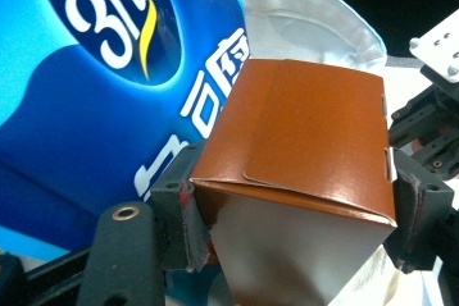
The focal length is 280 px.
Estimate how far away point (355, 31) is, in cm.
20.4
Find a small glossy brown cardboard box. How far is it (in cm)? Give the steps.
Pixel: (294, 192)
Edges: (192, 181), (389, 181)
Apparent size = 389 - 192 = 197 px
Real size ≈ 5.2 cm
Depth = focal length * real size / apparent size = 280 * 5.2 / 197 = 7.4 cm
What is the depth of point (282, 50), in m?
0.240
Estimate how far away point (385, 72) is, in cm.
35.9
